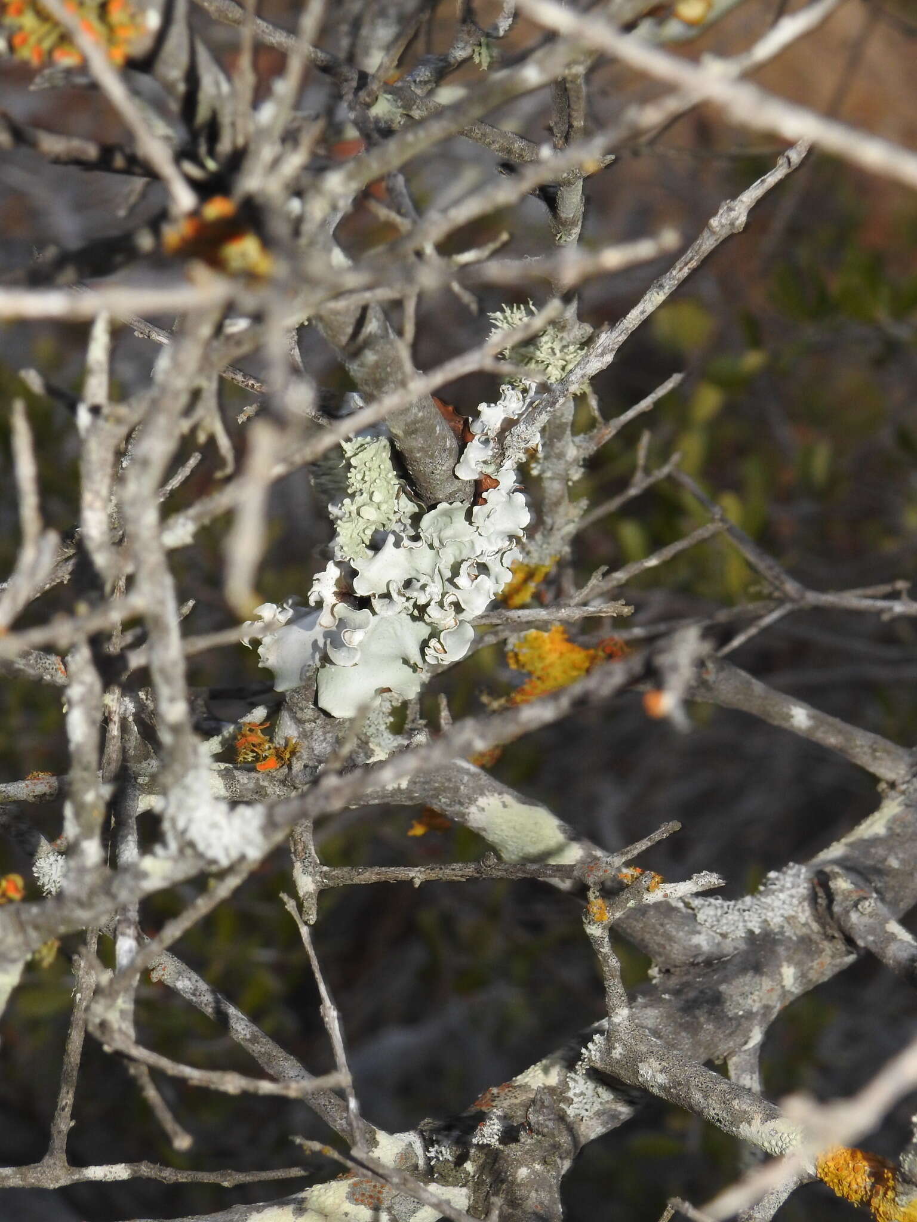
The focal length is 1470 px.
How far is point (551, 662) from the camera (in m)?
0.344
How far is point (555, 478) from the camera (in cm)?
33.5
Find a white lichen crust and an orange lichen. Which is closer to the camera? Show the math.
White lichen crust: at (400, 577), depth ≈ 29.5 cm
Orange lichen: at (554, 661), depth ≈ 34.4 cm
Depths: 29.5 < 34.4
Answer: white lichen crust
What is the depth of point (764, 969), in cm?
30.4
